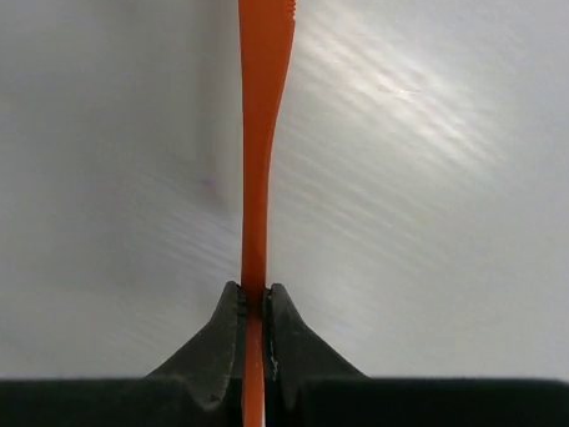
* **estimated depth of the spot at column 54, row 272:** 7.1 inches
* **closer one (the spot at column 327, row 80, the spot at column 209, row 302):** the spot at column 327, row 80
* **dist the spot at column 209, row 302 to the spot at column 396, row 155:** 3.5 inches
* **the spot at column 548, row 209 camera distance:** 7.3 inches
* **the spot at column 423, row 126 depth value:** 6.7 inches
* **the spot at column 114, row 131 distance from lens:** 6.4 inches
